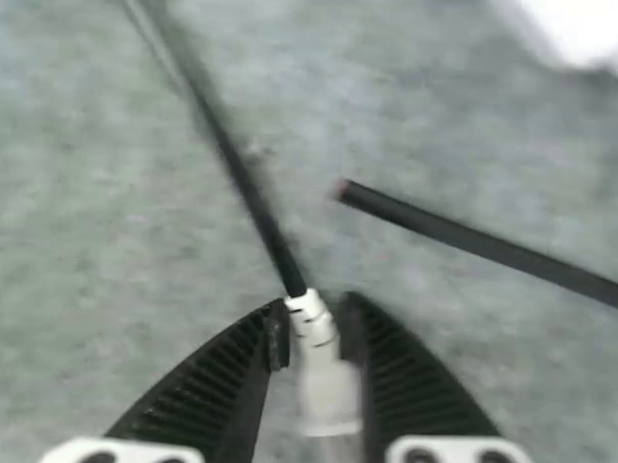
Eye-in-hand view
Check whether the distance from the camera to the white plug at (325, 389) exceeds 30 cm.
no

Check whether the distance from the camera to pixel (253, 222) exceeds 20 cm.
no

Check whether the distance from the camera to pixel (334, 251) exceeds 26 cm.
no

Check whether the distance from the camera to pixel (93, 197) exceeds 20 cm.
no

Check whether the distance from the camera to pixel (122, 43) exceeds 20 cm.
no

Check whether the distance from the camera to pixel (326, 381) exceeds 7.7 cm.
yes

